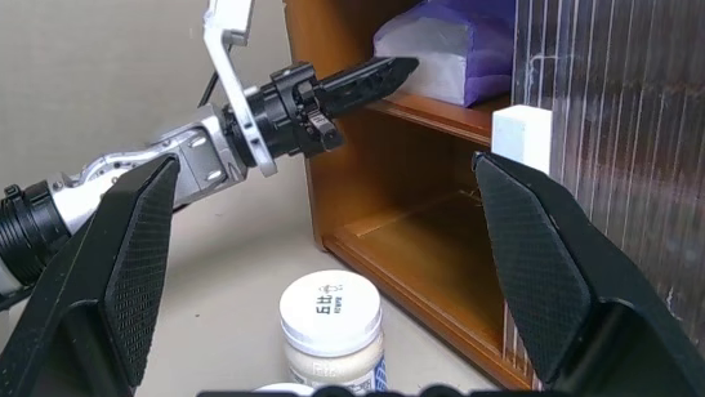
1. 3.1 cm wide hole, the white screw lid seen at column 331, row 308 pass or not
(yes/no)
no
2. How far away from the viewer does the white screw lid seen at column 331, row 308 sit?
Roughly 25.8 cm.
